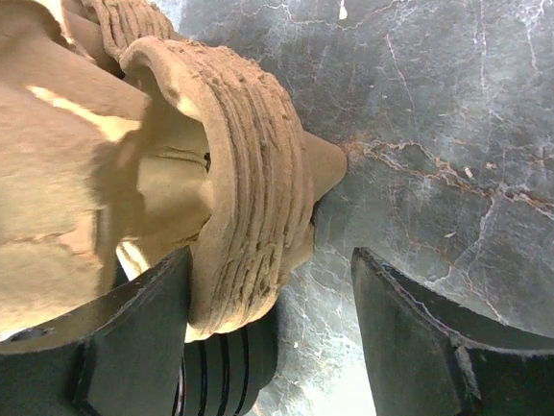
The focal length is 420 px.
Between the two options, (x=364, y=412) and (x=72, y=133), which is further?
(x=364, y=412)

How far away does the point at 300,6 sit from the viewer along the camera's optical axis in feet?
0.623

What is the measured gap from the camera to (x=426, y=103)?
0.471 ft

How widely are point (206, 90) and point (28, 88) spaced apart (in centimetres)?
4.7

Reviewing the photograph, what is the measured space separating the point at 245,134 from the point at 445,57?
0.073 meters

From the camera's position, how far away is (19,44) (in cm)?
11.1

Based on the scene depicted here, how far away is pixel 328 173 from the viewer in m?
0.162

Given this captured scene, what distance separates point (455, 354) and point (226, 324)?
0.091m

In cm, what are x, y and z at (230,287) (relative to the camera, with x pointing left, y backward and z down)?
(1.5, -13.2, 2.5)

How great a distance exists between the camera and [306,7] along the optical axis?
0.187m

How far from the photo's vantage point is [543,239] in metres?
0.118

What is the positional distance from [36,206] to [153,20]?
0.123 meters

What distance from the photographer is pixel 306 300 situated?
0.666 feet

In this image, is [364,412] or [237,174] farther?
[364,412]

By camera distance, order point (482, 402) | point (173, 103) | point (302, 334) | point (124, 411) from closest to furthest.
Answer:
1. point (482, 402)
2. point (124, 411)
3. point (173, 103)
4. point (302, 334)

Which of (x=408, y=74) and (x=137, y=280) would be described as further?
(x=408, y=74)

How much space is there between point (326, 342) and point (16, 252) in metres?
0.135

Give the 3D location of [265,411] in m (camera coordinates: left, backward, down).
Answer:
(0.007, -0.240, 0.119)

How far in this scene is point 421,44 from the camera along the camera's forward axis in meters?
0.144

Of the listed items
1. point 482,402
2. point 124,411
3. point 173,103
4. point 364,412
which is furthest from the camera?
point 364,412

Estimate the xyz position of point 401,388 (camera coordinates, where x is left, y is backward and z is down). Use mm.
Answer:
(-28, -91, 40)

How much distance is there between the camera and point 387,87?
6.15 inches

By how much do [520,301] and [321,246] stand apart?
86mm
